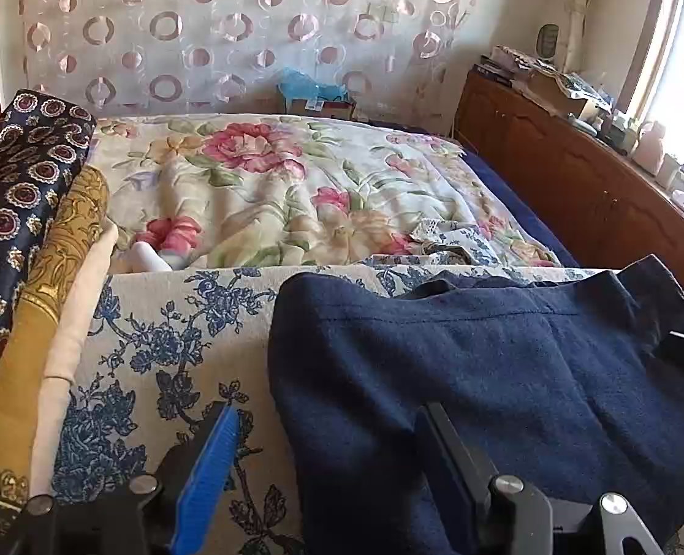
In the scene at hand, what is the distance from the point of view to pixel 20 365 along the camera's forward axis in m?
0.083

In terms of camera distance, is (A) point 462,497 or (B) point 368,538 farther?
(B) point 368,538

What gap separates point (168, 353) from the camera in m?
0.149

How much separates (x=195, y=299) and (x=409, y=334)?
4.08 inches

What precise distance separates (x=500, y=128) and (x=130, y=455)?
1991 millimetres

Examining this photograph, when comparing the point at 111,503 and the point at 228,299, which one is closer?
the point at 111,503

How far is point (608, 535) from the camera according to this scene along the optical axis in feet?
0.155

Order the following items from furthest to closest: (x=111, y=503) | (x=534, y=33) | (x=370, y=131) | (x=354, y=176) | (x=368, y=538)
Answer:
(x=534, y=33) → (x=370, y=131) → (x=354, y=176) → (x=368, y=538) → (x=111, y=503)

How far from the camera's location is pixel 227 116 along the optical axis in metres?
1.060

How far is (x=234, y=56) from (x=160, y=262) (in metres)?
1.453

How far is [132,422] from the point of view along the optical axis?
0.121m

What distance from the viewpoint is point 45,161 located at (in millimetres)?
118

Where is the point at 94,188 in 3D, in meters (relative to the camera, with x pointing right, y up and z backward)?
(-0.132, 0.051, -0.167)

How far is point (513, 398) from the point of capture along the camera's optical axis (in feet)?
0.432

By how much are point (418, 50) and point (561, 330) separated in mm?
1914

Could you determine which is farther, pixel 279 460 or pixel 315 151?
pixel 315 151

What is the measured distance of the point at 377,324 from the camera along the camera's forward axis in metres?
0.140

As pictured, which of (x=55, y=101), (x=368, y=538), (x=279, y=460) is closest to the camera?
(x=368, y=538)

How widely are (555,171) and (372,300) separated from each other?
5.295ft

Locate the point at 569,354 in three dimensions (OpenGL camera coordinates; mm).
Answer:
(110, -35, -156)

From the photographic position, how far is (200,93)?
1.535 m

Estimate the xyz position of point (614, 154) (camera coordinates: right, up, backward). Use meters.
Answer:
(1.071, 0.516, -1.147)

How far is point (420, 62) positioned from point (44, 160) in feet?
6.482
